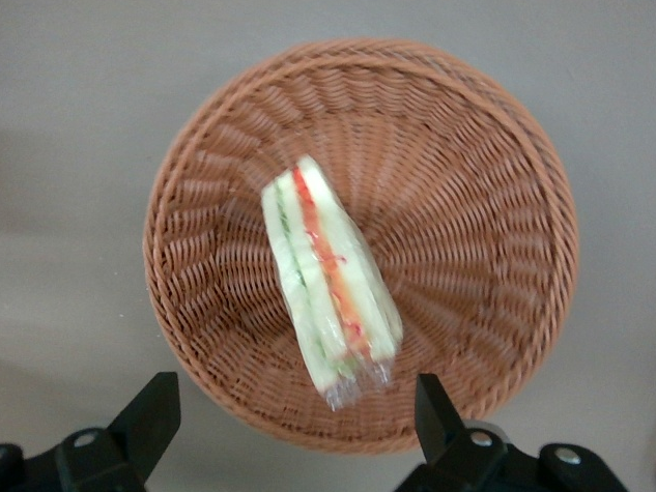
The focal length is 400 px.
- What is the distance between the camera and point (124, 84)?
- 31 centimetres
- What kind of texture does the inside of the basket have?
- It has a ribbed, woven wicker texture.
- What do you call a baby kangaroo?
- A baby kangaroo is called a joey.
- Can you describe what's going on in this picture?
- A round brown wicker basket sits on a plain grey surface, seen from above. Inside it is a sandwich in clear wrapping, with white bread and red and green fillings showing. Two black gripper fingers reach in from the bottom edge.
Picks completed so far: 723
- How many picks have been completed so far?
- So far, 723 picks have been completed.
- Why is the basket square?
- The basket isn't square; it's round.
